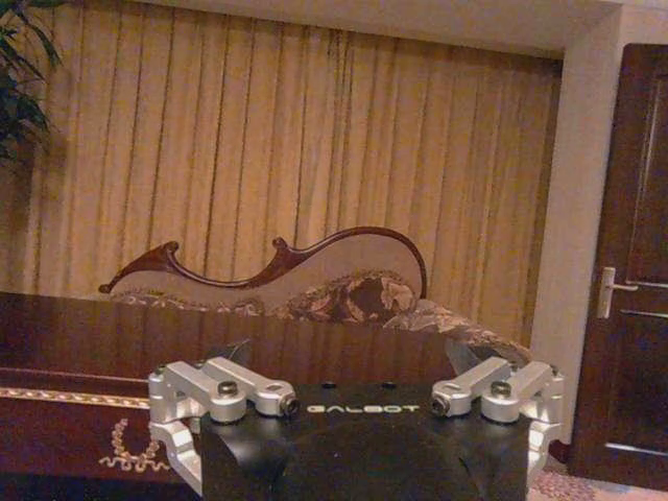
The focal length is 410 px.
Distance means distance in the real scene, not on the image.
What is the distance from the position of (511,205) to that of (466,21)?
3.933 ft

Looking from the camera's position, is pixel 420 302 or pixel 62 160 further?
pixel 62 160

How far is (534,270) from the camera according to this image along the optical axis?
2.81 m

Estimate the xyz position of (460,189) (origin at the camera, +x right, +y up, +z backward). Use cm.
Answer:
(88.9, 43.0, -276.0)

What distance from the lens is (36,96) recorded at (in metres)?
2.53

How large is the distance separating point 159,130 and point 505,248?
95.64 inches

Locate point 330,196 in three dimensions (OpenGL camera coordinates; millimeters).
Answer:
(6, 368, -2678)

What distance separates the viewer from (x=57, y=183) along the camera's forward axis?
2.56 m

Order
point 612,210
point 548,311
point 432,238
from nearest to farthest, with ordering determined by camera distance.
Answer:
point 612,210 < point 548,311 < point 432,238

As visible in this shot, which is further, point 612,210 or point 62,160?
point 62,160

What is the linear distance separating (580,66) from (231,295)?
7.341 feet

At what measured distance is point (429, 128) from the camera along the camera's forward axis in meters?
2.73

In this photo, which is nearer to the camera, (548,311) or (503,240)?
(548,311)

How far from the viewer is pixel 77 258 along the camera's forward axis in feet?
8.58

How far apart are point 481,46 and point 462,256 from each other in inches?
54.13

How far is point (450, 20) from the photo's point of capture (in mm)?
2318

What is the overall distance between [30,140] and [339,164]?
1.94m

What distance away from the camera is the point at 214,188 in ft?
8.68

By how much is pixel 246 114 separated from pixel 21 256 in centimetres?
168.8

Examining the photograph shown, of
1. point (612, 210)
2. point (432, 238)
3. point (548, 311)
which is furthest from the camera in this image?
point (432, 238)

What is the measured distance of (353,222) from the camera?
2697 mm

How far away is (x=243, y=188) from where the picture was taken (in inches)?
104.68

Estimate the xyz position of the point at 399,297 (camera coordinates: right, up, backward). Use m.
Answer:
(0.329, -0.213, -1.927)
